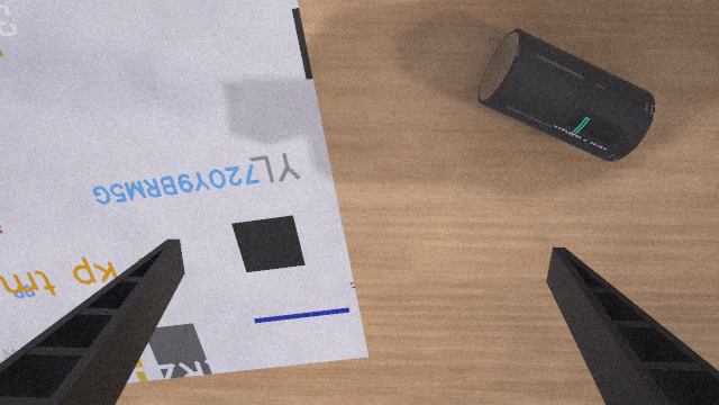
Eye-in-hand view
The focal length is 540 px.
The segment joining pixel (301,174) and the battery seen at (565,97) has a length of 9.8 cm.
In this image, the depth of pixel (39,216) is roughly 21.9 cm.
In this image, the depth of the battery seen at (565,97) is roughly 16.6 cm.
The scene depth at pixel (301,174) is 20.8 cm.
Measured from the camera, pixel (536,43) is 16.6 cm away.
Seen from the camera, pixel (87,132) lies at a depth of 20.2 cm.
Measured from the camera, pixel (294,180) is 20.9 cm away.
The Euclidean distance from pixel (39,216) to pixel (536,43) measures 19.9 cm.
